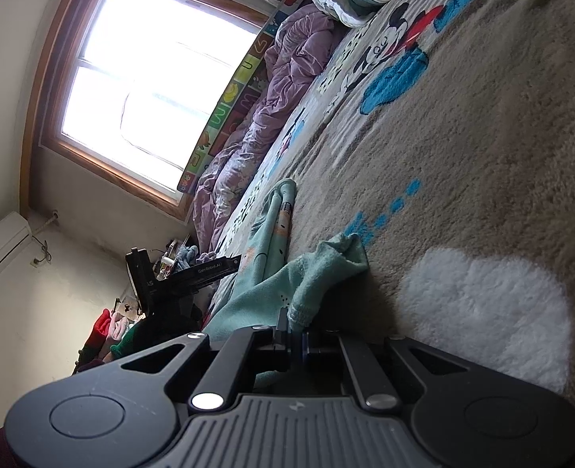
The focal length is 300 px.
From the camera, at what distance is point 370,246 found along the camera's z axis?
0.144 m

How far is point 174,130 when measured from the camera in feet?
5.977

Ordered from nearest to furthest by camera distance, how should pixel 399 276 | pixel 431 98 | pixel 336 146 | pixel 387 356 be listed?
pixel 387 356 → pixel 399 276 → pixel 431 98 → pixel 336 146

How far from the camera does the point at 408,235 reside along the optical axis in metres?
0.119

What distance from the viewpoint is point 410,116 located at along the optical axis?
0.541 ft

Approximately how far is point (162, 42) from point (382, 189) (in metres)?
2.029

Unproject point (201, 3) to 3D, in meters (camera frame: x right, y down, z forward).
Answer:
(-0.531, -1.412, 1.348)

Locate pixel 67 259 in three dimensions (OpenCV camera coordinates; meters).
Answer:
(-1.879, 0.200, 2.013)

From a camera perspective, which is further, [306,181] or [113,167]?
[113,167]

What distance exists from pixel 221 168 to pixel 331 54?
90.0cm

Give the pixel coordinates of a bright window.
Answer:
(152, 76)

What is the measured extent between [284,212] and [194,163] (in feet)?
5.518

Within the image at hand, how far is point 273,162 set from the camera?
0.873 metres

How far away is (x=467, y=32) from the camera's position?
5.22 inches

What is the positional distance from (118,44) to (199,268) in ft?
6.759

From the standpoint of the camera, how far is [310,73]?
1.196 metres

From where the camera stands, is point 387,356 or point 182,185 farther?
point 182,185

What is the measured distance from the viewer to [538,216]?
6.2 centimetres
